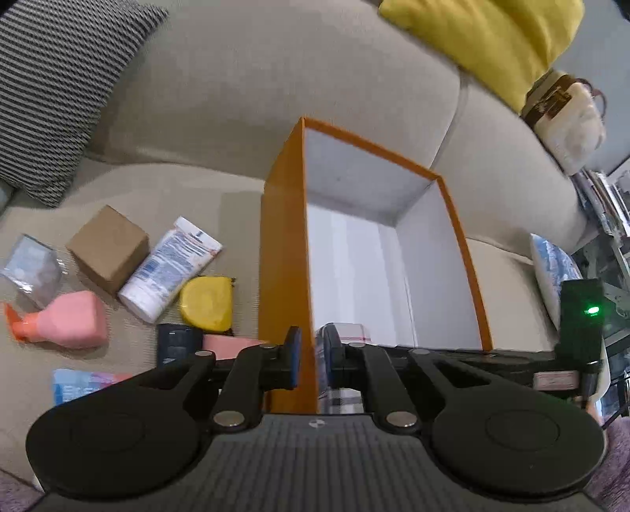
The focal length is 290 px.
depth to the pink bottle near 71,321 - 16.2 centimetres.
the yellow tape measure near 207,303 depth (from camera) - 24.6 centimetres.
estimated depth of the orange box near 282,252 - 22.7 centimetres.
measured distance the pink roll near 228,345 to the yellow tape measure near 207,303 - 5.6 centimetres.
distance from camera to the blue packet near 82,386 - 16.3 centimetres.
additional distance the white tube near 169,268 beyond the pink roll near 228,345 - 3.3 centimetres.
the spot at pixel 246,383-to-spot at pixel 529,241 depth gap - 61.1 centimetres.
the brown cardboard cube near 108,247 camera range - 19.8 centimetres.
